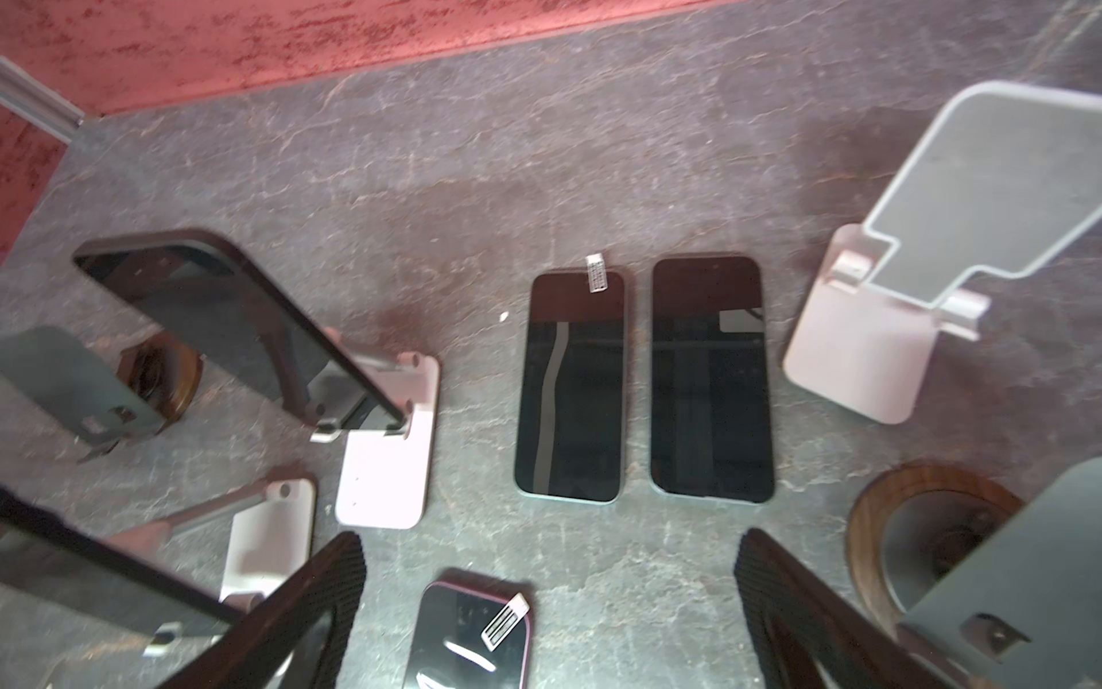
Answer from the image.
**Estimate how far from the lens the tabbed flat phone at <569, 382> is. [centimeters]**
26.2 centimeters

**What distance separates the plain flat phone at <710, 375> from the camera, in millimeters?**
242 millimeters

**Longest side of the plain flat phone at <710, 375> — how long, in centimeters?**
14.3 centimeters

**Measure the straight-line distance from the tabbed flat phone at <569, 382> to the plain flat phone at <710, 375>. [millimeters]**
89 millimeters

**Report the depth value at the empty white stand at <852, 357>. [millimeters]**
228 millimeters

